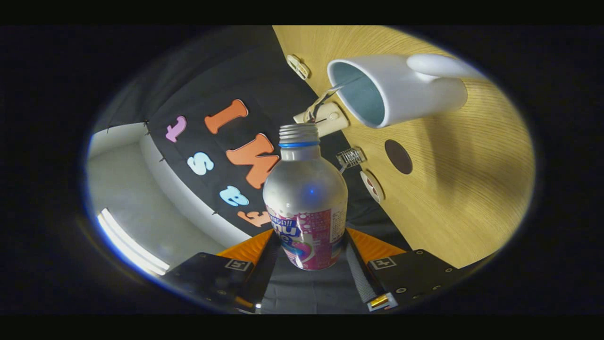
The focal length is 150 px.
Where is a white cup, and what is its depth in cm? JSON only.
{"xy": [407, 88], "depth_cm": 6.1}
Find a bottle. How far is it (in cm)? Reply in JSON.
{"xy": [305, 191], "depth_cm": 9.7}
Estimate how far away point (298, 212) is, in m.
0.10
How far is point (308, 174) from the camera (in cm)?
10.1
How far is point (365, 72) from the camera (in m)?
0.06
